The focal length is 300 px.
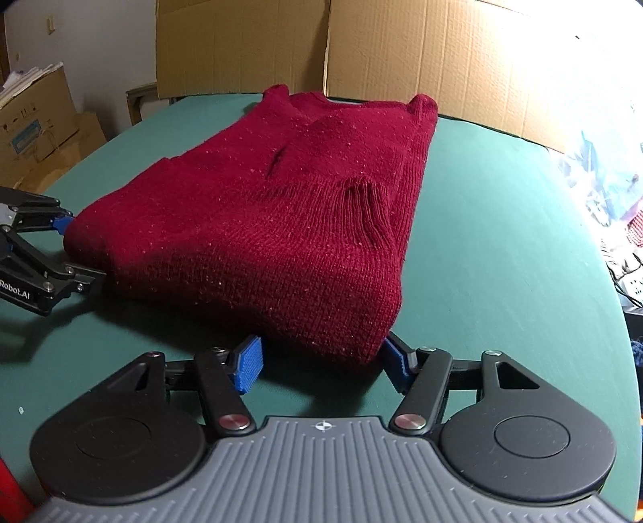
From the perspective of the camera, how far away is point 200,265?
134 mm

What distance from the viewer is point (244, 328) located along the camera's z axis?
0.137 meters

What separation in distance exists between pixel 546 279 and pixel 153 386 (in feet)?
0.993

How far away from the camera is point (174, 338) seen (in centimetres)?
16.0

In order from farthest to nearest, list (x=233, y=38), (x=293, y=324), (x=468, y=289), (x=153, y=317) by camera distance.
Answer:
(x=233, y=38) → (x=468, y=289) → (x=153, y=317) → (x=293, y=324)

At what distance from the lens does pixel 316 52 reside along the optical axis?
0.418 metres

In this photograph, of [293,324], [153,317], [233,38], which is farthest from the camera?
[233,38]

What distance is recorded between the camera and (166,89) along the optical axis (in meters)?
0.512

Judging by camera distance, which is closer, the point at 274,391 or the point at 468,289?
the point at 274,391

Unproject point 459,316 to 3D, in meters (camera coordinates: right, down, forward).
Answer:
(0.097, 0.035, 0.203)

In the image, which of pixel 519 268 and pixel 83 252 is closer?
pixel 83 252

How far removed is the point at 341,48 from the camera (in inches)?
16.28

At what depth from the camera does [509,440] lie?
47mm

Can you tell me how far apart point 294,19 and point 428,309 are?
50.8 centimetres

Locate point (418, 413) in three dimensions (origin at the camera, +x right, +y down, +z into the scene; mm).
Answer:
(21, 34, 62)

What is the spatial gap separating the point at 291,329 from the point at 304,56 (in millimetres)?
493

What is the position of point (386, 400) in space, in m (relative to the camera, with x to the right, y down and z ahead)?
(0.032, 0.070, 0.147)

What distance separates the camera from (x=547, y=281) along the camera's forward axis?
22.7cm

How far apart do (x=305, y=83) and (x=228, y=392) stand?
1.740 ft

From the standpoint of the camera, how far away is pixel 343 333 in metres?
0.125

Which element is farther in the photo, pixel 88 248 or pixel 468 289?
pixel 468 289

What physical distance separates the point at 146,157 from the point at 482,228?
412mm

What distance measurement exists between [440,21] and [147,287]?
0.540m
